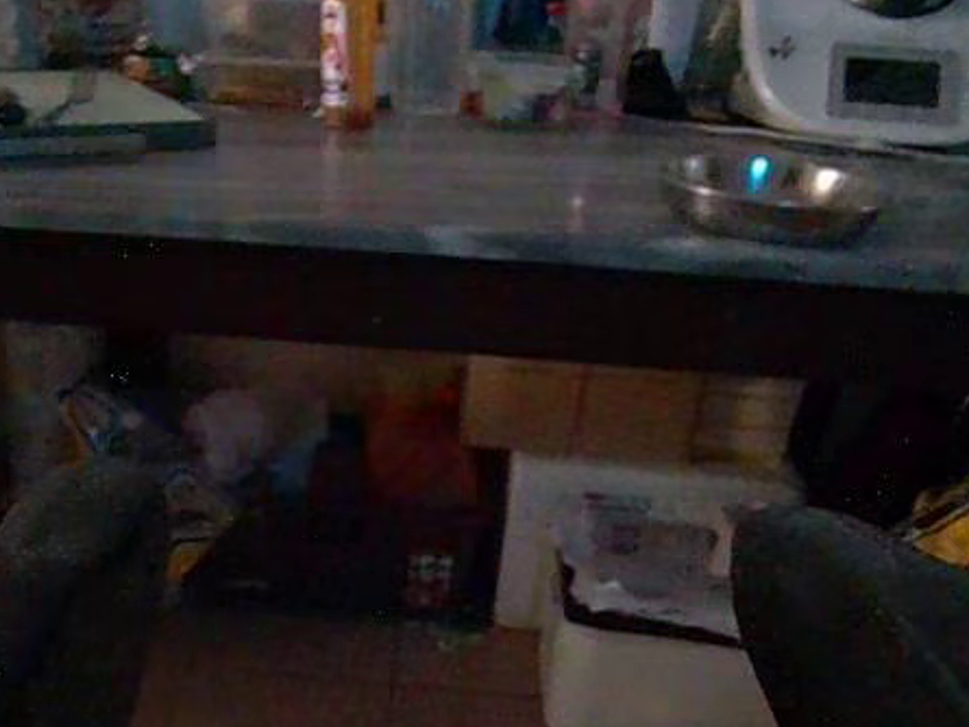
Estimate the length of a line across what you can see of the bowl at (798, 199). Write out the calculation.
True size ≈ 12.7 cm
Edge pixels: (663, 183), (879, 210)
Size in pixels = √((879 − 663)² + (210 − 183)²) = 218 px
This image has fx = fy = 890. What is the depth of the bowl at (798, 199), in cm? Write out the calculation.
Distance from the camera = focal length × true size / size in pixels = 890 × 12.7 / 218 = 51.8 cm
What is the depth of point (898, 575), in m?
0.079
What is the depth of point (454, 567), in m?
1.226
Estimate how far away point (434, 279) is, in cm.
55.5
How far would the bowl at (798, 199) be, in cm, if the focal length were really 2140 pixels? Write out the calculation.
Distance from the camera = focal length × true size / size in pixels = 2140 × 12.7 / 218 = 124.7 cm
